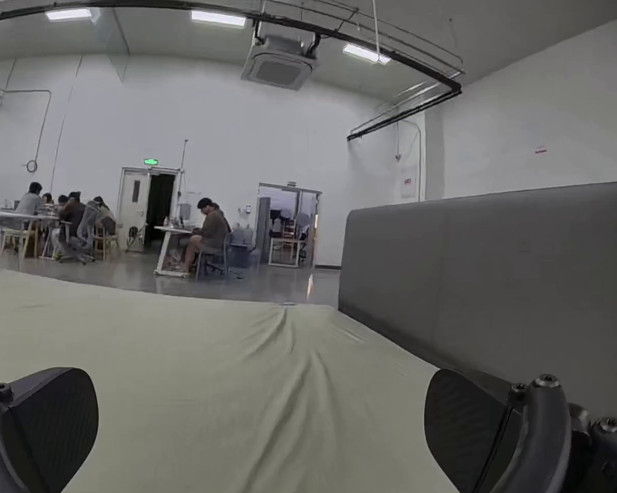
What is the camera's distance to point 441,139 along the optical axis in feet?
25.072

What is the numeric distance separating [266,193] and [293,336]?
6.722 meters

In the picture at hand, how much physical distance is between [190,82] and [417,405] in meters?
8.059

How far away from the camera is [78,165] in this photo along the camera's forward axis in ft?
17.814

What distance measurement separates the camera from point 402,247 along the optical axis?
1.058 m

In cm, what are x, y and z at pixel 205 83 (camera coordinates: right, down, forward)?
(-256.5, -427.1, 647.2)

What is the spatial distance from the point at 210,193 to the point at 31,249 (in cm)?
430.0

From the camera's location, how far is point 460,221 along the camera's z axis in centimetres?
79.7

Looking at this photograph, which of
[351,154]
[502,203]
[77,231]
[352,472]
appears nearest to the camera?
[352,472]

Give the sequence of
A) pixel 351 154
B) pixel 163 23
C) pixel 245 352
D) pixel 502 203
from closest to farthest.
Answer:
pixel 502 203, pixel 245 352, pixel 163 23, pixel 351 154

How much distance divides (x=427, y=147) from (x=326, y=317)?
25.011 ft

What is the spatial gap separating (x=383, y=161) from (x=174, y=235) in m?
6.455

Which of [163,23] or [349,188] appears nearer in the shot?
[163,23]

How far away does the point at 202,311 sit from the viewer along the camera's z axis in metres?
1.116

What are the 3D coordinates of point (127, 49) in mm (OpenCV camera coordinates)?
(-4478, -5101, 5306)

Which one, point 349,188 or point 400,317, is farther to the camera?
point 349,188

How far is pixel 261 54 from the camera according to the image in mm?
3431

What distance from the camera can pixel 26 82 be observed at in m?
4.449

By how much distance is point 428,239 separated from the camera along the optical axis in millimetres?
925

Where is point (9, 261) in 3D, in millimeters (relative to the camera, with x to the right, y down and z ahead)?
(-4223, 313, 2636)

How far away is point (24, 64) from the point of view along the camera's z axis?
4309 mm

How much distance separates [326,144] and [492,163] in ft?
14.569
